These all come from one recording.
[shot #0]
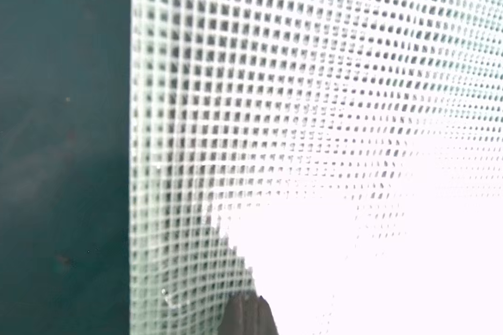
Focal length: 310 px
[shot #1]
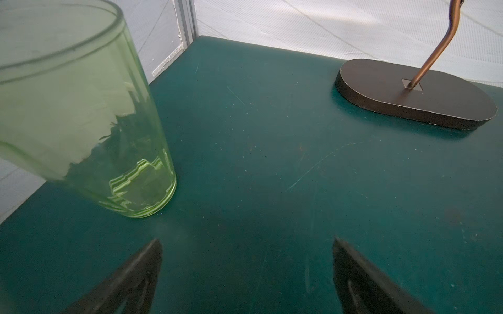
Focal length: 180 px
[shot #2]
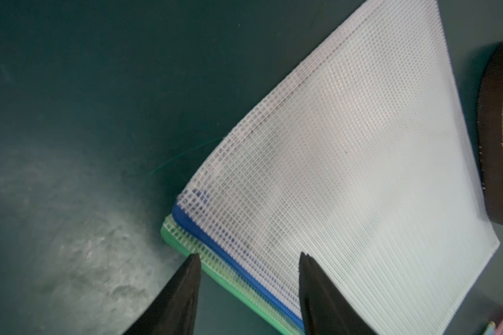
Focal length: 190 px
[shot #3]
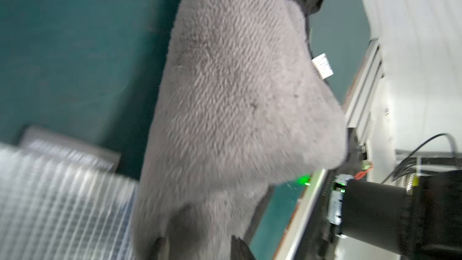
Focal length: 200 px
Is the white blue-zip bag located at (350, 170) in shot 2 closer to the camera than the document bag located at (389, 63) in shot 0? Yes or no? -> No.
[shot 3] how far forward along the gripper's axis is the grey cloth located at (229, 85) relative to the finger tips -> 2.5 cm.
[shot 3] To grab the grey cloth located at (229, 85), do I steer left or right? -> Right.
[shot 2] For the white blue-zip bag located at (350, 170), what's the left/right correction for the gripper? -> 7.1 cm right.
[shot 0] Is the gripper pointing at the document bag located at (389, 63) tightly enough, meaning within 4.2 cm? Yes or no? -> No.
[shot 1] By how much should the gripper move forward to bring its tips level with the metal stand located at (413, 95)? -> 20.8 cm.
